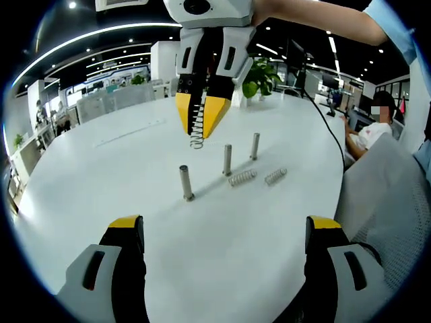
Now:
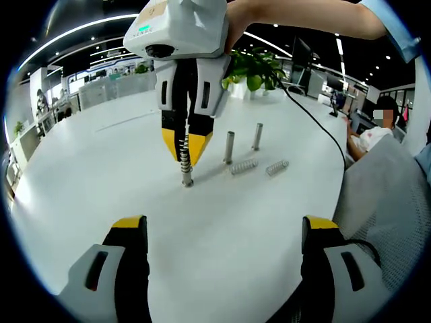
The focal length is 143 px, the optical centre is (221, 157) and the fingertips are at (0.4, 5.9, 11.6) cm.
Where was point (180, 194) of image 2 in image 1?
[182, 208]
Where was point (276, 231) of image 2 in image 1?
[277, 240]
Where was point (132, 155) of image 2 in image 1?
[133, 169]
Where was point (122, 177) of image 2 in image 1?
[125, 192]
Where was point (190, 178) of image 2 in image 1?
[190, 192]
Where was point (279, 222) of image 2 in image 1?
[280, 230]
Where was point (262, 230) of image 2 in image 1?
[263, 239]
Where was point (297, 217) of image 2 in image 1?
[298, 224]
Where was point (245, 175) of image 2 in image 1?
[244, 186]
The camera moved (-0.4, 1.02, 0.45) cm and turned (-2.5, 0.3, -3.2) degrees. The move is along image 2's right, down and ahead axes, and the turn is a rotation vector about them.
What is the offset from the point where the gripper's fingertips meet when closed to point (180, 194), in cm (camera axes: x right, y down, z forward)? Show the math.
Match in image 1: (182, 208)
Lens distortion: small
With the camera's turn undone = (182, 208) rotated by (2.5, -0.3, 3.2) degrees = (179, 199)
Disparity in y = 199 - 194 = 5 px, too small to triangulate
Depth ≈ 18.5 cm
Right of the camera ≈ -5.5 cm
Down from the camera ≈ 5.1 cm
From the fingertips = (right, down, depth) - fingertips = (-5.5, 5.1, 18.5) - (0.4, 5.9, 11.6) = (-5.9, -0.8, 6.9) cm
Between the fingers? no
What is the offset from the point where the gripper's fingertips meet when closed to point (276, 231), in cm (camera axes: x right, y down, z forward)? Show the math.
Match in image 1: (277, 240)
Lens distortion: too large to triangulate
Depth ≈ 14.6 cm
Right of the camera ≈ 6.7 cm
Down from the camera ≈ 9.0 cm
From the fingertips = (right, down, depth) - fingertips = (6.7, 9.0, 14.6) - (0.4, 5.9, 11.6) = (6.3, 3.1, 3.0) cm
Between the fingers? no
